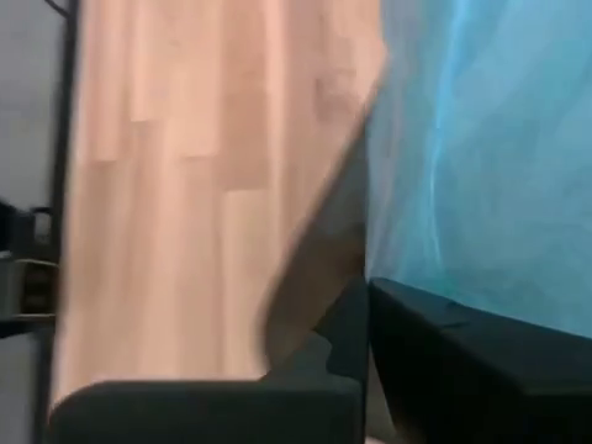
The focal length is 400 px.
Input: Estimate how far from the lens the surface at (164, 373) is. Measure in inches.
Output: 13.3 inches.
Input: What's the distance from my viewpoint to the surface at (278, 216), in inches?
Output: 14.0 inches.
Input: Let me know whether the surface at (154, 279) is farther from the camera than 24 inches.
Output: No.
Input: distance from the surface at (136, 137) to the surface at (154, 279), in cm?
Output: 13.5 centimetres.
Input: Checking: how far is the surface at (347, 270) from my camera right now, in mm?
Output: 341 millimetres.
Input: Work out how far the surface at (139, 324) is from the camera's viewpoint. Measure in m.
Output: 0.348 metres.
